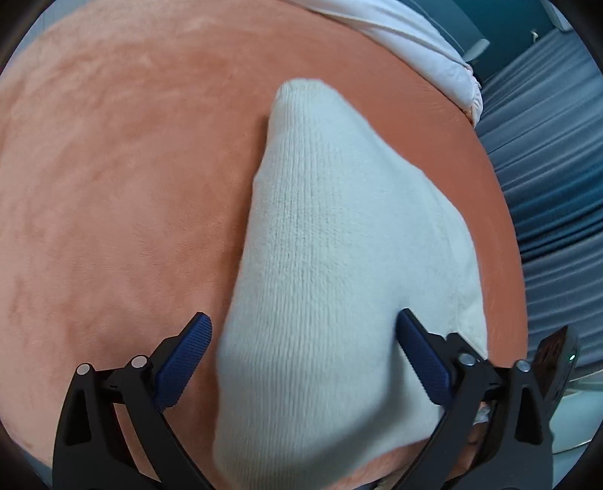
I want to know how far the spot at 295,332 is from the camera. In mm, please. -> 97 mm
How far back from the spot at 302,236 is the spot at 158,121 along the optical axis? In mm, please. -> 37 mm
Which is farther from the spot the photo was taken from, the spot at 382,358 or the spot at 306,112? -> the spot at 306,112
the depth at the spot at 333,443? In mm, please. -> 83 mm
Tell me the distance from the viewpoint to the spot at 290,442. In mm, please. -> 80 mm
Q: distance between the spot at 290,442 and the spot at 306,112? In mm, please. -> 199 mm
